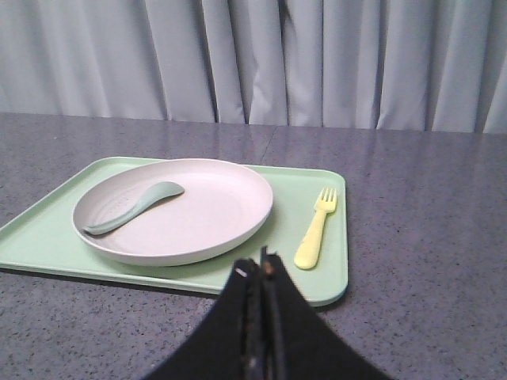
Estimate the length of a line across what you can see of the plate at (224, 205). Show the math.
Real span ≈ 21.6 cm
Edge pixels: (76, 232), (272, 193)
Apparent span = sqrt((272 - 76)^2 + (232 - 193)^2) = 200 px
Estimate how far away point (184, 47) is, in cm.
76.3
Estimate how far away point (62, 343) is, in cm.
31.2
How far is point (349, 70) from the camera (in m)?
0.73
